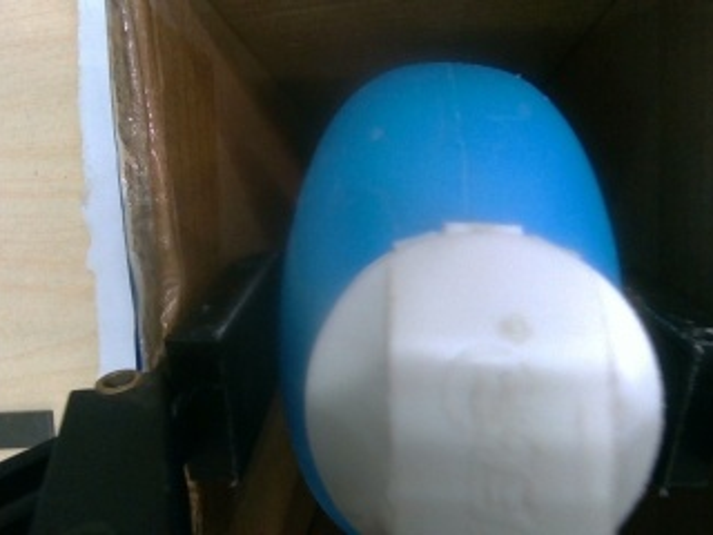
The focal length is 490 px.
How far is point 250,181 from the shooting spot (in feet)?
0.391

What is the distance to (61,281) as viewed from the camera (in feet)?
0.918

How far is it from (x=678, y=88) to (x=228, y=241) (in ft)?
0.290

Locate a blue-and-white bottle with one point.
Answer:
[453,224]

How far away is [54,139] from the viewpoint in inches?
10.85

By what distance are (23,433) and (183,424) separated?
288 millimetres

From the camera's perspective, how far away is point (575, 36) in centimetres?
12.1

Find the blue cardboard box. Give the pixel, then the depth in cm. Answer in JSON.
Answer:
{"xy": [163, 168], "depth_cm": 8.0}

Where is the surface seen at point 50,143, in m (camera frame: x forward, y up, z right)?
(0.276, 0.069, -0.170)

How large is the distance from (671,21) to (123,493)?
114mm

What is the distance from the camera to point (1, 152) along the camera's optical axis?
0.924 feet

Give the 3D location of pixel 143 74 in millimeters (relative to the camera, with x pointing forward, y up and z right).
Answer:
(77, 30, -33)

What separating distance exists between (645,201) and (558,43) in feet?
0.171

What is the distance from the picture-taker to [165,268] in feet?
0.242

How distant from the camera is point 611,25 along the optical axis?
108 mm

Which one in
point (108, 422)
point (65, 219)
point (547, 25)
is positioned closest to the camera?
point (108, 422)

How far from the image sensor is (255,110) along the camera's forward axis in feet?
0.406

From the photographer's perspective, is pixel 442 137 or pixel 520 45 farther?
pixel 520 45

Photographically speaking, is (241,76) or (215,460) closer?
(215,460)
